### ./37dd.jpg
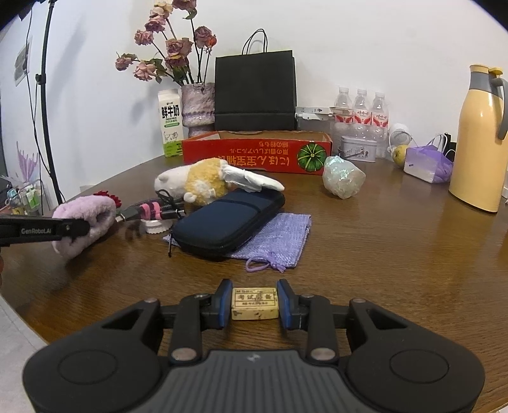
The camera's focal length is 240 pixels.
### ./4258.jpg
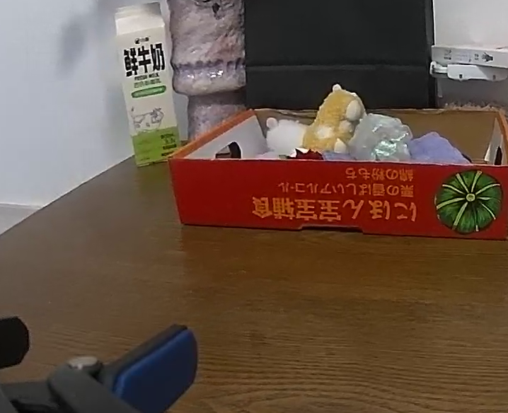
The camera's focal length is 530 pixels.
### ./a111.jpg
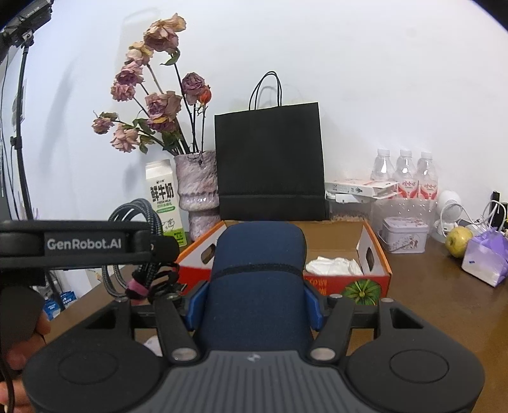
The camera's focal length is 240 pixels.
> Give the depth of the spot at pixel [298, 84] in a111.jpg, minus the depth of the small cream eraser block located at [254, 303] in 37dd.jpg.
0.382 metres
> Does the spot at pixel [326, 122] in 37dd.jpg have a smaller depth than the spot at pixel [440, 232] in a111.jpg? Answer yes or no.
no
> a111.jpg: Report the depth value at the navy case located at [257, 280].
approx. 0.113 metres
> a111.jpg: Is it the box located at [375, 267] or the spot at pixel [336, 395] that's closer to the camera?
the spot at pixel [336, 395]
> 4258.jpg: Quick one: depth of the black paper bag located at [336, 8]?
approx. 0.631 metres
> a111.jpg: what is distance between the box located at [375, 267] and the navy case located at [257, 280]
approx. 0.295 metres
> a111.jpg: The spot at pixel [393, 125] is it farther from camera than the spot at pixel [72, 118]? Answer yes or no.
no
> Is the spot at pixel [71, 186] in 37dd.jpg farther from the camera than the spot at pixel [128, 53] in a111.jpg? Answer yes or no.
yes
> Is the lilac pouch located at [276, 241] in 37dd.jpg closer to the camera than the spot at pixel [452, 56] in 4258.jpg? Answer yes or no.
yes
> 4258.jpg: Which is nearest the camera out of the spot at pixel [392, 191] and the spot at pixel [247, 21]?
the spot at pixel [392, 191]
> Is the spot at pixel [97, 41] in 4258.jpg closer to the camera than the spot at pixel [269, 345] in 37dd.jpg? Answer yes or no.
no
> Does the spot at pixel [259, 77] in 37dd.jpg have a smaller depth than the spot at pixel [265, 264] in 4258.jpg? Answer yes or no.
no
